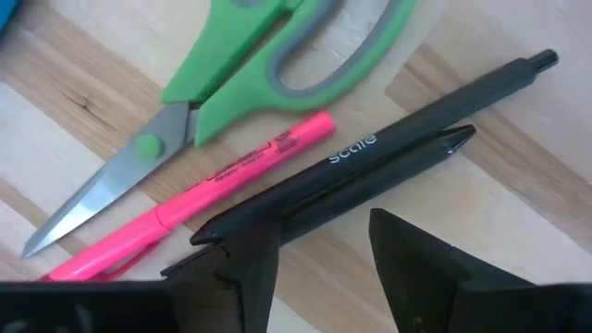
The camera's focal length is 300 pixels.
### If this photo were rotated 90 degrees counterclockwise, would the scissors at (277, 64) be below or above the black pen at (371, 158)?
below

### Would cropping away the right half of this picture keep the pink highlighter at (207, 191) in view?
yes

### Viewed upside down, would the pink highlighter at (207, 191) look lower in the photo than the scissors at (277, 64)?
no

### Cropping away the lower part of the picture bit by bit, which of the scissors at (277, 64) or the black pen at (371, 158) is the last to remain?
the scissors

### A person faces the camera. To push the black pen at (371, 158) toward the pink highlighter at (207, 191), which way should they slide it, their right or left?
right

